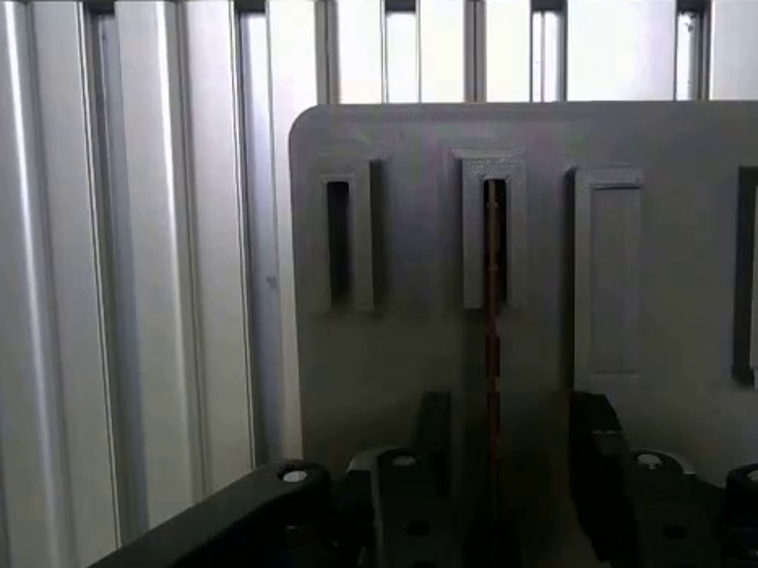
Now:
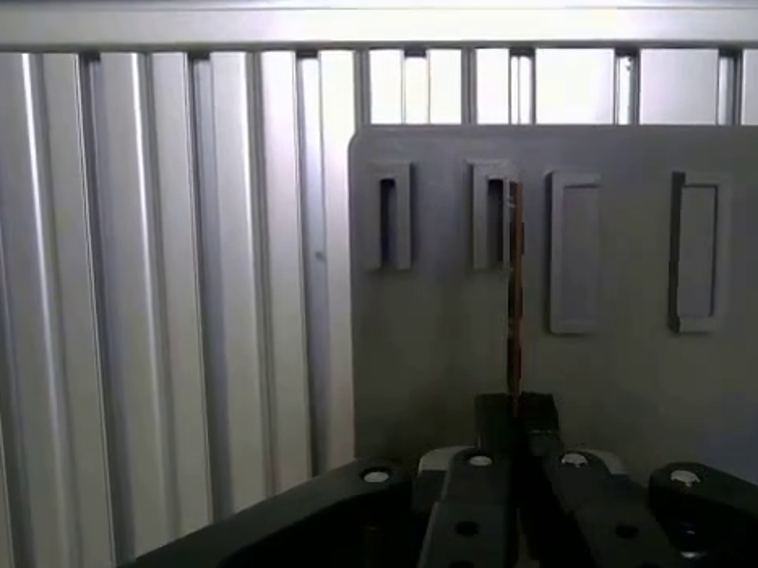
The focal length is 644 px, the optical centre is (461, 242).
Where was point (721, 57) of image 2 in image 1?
out of view
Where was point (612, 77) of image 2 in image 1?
[673, 36]
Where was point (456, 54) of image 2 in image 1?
[458, 5]
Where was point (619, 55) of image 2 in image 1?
[681, 8]
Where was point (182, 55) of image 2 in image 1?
[76, 5]
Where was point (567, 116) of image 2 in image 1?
[608, 89]
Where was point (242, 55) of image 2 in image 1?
[160, 5]
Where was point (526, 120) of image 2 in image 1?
[551, 96]
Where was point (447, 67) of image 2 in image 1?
[444, 22]
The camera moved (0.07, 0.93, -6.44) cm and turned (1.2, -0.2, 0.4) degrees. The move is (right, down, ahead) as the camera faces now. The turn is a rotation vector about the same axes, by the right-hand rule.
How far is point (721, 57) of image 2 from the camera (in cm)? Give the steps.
Same point in image 1: out of view, so can't triangulate
Depth: about 24.2 cm
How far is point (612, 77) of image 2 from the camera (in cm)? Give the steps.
Same point in image 1: (673, 36)
Lens distortion: small
Without the rotation = (673, 36) rotated by (-1.2, 0.2, -0.4) degrees = (673, 49)
Parallax in x = 673 - 612 = 61 px
Pixels from centre = 673 - 461 = 212 px
Depth = (focal length * move right - pixels from centre * move ahead) / parallax = (644 * 0.07 - 212 * (-6.44)) / 61 = (45.08 - (-1365.28)) / 61 = 1410.36 / 61 = 23.1 cm
